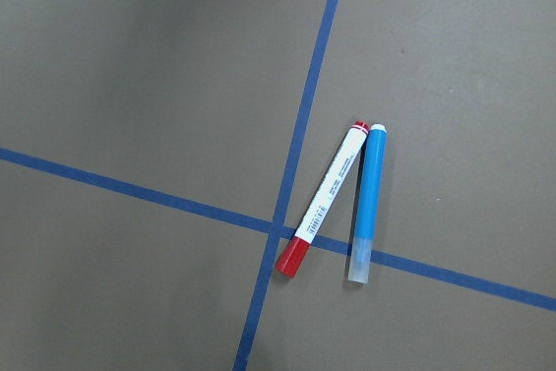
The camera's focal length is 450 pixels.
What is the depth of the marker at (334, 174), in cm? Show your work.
Actual span ≈ 14.2 cm
Endpoints: (283, 272), (362, 122)
Span in pixels = √((362 − 283)² + (272 − 122)²) = 170 px
Distance = focal length × actual span ÷ span in pixels = 450 × 14.2 ÷ 170 = 37.6 cm
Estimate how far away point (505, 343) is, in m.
0.352
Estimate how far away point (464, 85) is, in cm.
40.5
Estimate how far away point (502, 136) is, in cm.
39.2
